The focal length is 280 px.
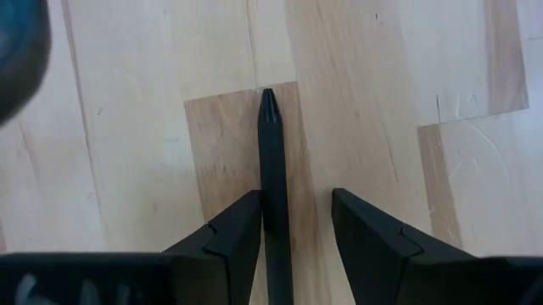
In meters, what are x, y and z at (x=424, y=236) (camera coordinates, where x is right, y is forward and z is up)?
(0.037, 0.067, -0.020)

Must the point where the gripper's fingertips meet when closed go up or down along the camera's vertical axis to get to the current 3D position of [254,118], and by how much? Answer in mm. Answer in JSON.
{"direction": "up", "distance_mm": 33}

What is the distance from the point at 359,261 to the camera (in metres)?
0.080

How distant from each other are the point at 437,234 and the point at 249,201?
7.2 cm

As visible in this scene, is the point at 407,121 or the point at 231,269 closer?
the point at 231,269

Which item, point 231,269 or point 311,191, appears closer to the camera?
point 231,269

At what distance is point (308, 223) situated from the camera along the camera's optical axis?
105 mm

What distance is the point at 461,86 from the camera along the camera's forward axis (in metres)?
0.099

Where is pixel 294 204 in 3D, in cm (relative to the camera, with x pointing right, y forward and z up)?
(0.8, 10.5, -1.9)

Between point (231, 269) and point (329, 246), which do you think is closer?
point (231, 269)

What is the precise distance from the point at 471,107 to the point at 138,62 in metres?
0.126

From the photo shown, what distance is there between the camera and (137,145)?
0.107 metres

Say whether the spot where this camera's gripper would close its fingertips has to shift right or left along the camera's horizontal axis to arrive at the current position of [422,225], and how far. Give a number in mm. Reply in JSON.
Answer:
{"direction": "right", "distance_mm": 46}

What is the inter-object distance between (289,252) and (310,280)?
0.014 metres

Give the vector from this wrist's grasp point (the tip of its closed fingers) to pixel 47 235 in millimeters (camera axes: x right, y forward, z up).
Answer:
(-102, 1, -13)

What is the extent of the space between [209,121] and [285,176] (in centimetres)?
3.6

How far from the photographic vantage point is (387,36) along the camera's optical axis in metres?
0.100

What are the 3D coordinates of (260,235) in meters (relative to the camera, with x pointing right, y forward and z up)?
(-0.005, 0.096, -0.028)

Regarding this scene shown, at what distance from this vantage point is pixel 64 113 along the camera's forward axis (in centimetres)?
10.8

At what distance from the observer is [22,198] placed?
11.0 cm

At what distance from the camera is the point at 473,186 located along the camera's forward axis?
10.1 cm

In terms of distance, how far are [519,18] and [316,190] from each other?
0.312ft

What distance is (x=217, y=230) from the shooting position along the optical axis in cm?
7.0

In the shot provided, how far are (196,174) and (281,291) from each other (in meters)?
0.055

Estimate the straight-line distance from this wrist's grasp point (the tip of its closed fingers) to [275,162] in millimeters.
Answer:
21
